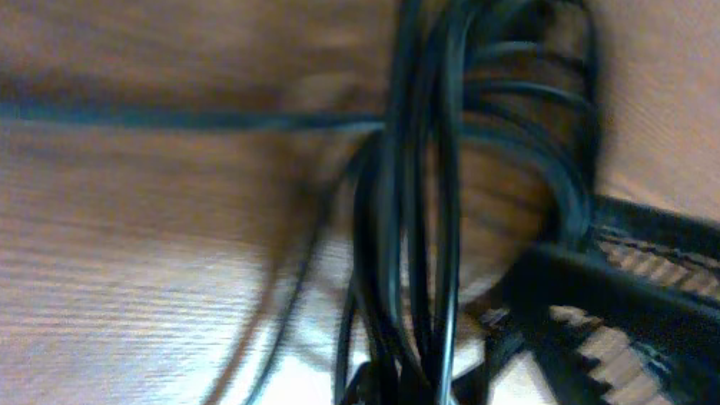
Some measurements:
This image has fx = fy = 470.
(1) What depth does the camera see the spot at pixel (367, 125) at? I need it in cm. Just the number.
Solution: 11.1
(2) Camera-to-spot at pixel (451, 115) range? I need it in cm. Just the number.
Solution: 11.7
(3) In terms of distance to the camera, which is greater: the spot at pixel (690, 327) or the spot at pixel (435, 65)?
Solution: spot at pixel (435, 65)
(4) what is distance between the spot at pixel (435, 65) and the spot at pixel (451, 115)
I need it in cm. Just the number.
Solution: 1.3
